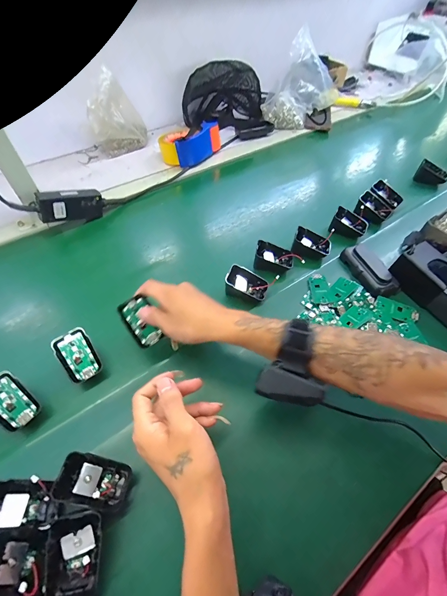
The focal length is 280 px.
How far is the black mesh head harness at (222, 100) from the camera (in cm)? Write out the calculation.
Opposite edges: (185, 124), (273, 124)
Real span: about 25.1 cm
Span in pixels = 273 - 185 = 88 px
Depth = focal length * real span / span in pixels = 280 * 25.1 / 88 = 79.9 cm
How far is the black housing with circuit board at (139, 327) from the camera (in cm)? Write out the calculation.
Opposite edges: (129, 298), (152, 346)
Real span: about 7.2 cm
Span in pixels = sqrt((152 - 129)^2 + (346 - 298)^2) = 53 px
Depth = focal length * real span / span in pixels = 280 * 7.2 / 53 = 38.0 cm
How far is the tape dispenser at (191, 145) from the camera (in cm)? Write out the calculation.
Opposite edges: (161, 155), (220, 137)
Real span: about 15.8 cm
Span in pixels = sqrt((220 - 161)^2 + (155 - 137)^2) = 62 px
Depth = focal length * real span / span in pixels = 280 * 15.8 / 62 = 71.4 cm
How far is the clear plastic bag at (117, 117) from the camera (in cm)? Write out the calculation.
Opposite edges: (102, 65), (130, 152)
Real span: about 23.0 cm
Span in pixels = sqrt((130 - 102)^2 + (152 - 65)^2) = 91 px
Depth = focal length * real span / span in pixels = 280 * 23.0 / 91 = 70.8 cm
